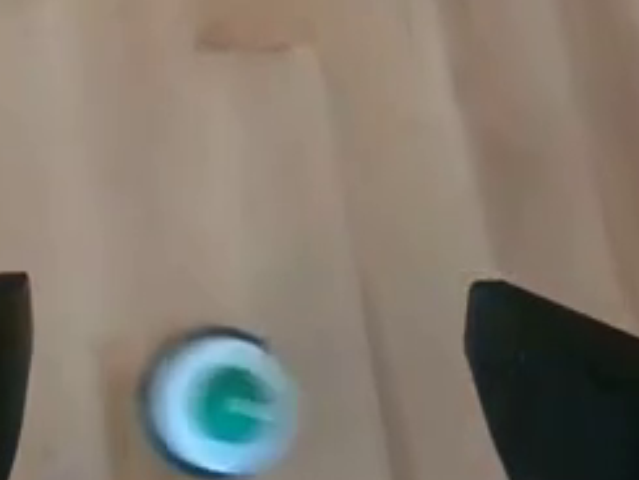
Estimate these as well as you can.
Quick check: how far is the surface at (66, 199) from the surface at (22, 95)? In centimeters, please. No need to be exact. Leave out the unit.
4

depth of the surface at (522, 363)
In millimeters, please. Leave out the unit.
99

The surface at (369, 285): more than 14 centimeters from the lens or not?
yep

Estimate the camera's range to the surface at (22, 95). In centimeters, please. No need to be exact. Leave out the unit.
27

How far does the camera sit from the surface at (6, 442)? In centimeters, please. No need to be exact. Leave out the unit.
9

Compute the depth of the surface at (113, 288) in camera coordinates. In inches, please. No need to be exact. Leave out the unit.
10

